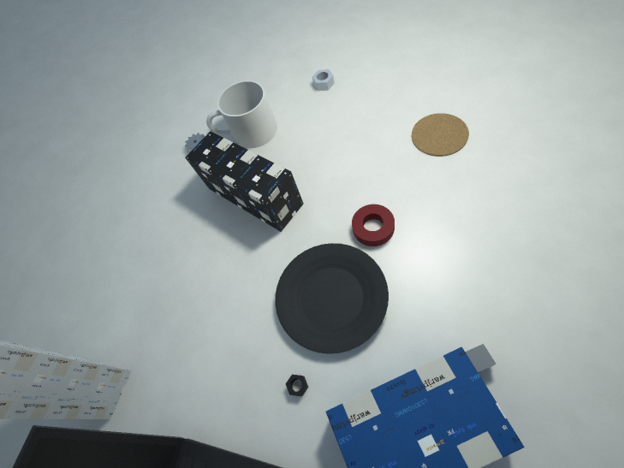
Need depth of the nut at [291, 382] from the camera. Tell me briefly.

Roughly 48.4 cm from the viewpoint.

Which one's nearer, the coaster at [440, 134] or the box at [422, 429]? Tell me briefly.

the box

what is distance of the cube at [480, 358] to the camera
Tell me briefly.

Maybe 44.0 cm.

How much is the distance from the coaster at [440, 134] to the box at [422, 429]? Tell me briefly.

Approximately 47.2 cm.

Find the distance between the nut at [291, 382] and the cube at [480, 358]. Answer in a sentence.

That's roughly 24.5 cm.

